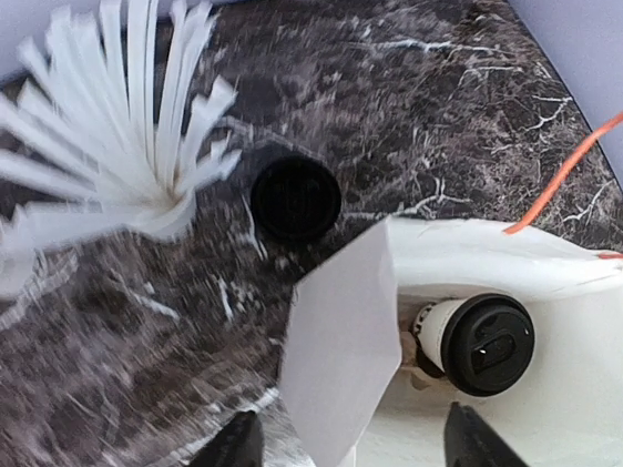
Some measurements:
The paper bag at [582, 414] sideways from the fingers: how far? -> right: 17.0 centimetres
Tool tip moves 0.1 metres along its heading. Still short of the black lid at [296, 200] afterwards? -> yes
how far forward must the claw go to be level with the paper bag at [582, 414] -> 8.1 centimetres
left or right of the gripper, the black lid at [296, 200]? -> left
